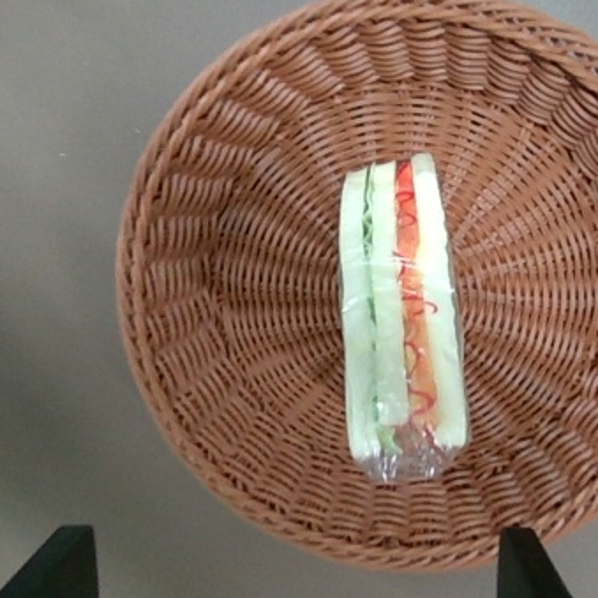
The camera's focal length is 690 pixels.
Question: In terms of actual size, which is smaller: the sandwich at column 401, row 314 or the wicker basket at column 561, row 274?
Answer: sandwich

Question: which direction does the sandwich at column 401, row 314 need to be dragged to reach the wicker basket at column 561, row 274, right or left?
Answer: right

